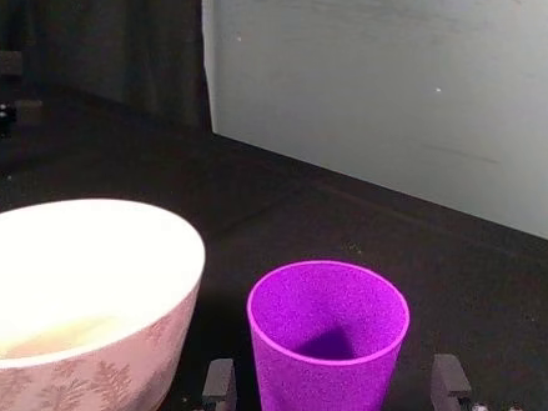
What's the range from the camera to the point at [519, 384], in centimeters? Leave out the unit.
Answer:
26.8
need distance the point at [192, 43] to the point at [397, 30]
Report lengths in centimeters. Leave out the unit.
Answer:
40.4
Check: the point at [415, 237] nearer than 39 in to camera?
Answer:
Yes.
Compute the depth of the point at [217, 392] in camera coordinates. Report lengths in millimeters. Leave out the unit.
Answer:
145
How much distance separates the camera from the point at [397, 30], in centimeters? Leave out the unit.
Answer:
74.1
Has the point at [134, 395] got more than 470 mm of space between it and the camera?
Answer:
No.
